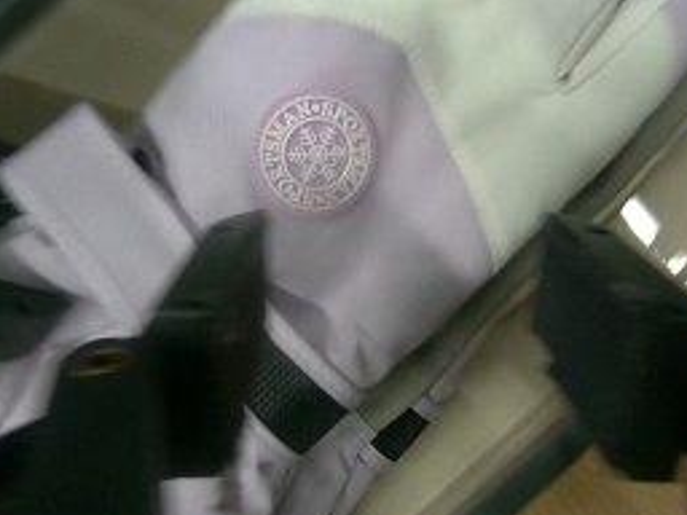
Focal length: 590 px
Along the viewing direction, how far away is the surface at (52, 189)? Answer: Approximately 13.1 cm.
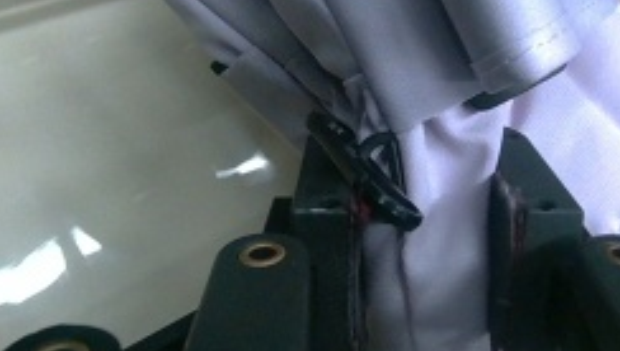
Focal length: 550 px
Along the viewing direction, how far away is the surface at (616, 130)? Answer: Approximately 11.0 cm.
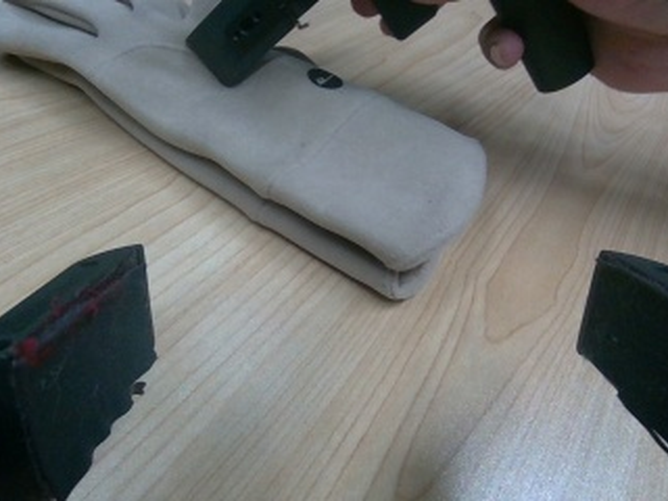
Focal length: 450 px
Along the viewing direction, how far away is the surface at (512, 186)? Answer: Approximately 20.6 cm.
